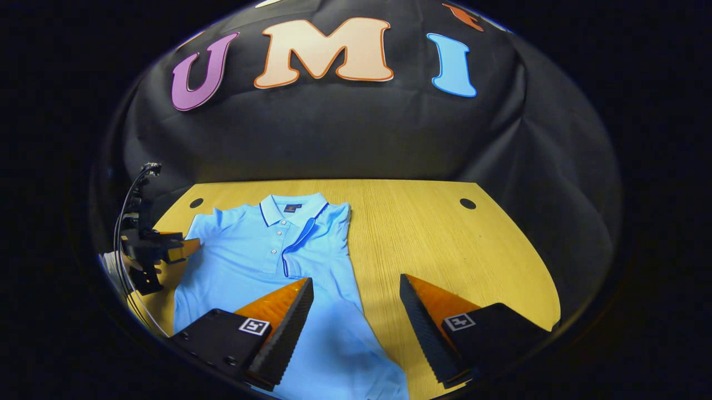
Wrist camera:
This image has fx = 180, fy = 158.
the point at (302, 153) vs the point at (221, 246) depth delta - 0.187 metres
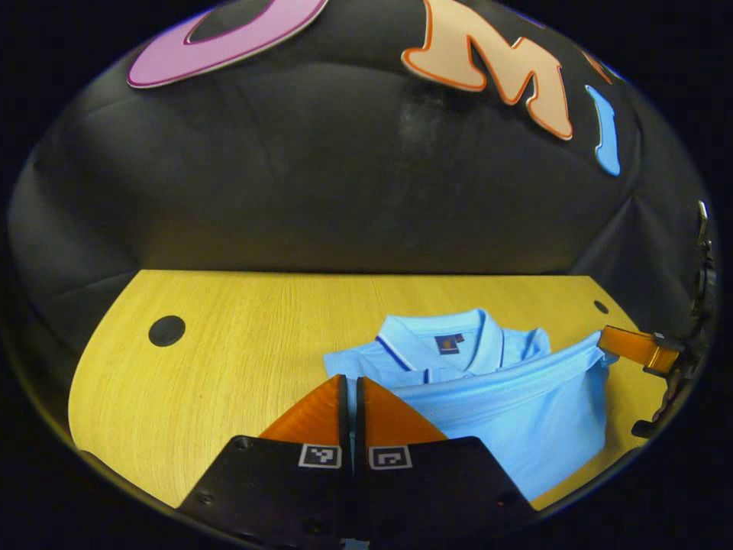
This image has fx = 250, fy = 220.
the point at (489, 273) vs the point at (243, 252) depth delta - 0.110 metres
